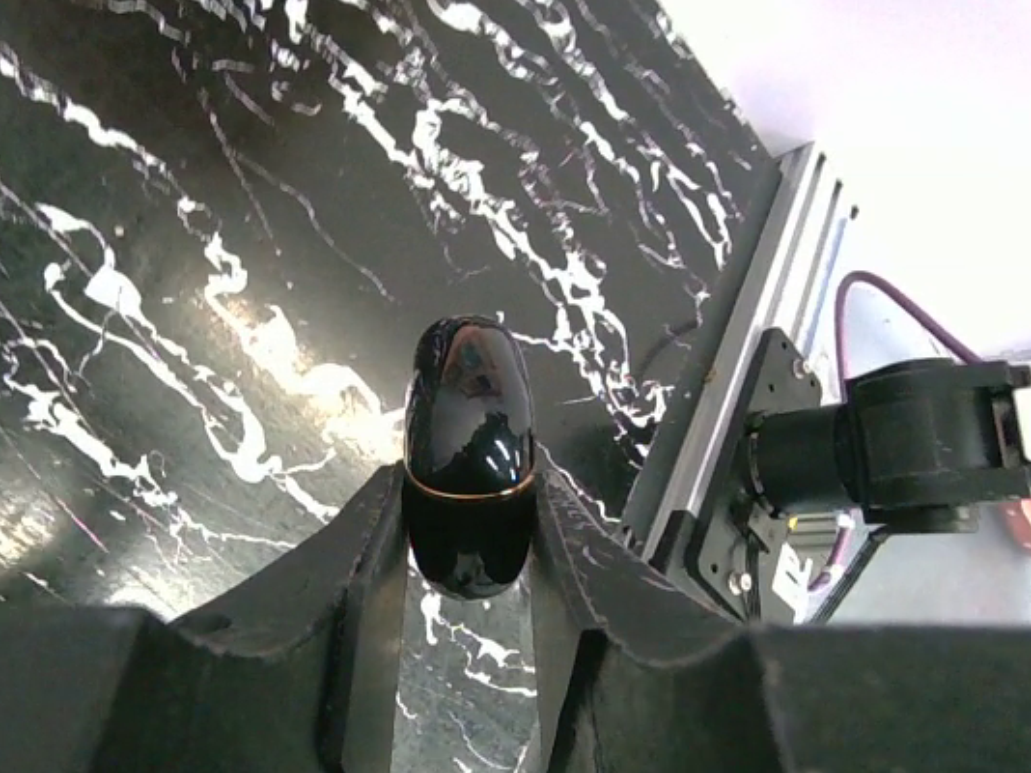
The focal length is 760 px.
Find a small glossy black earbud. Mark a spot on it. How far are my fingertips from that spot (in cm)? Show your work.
Where the fingertips would meet: at (466, 483), depth ≈ 14.9 cm
Small glossy black earbud: at (470, 509), depth ≈ 12.4 cm
Forward = object depth - fingertip depth = 12.4 - 14.9 = -2.5 cm
Right of the fingertips ≈ 0.1 cm
Down from the fingertips ≈ 0.1 cm
Distance = sqrt(forward^2 + right^2 + down^2) = sqrt((-2.5)^2 + 0.1^2 + 0.1^2) = 2.5 cm
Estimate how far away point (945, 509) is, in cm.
36.9
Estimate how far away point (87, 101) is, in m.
0.272
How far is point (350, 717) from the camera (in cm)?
7.4
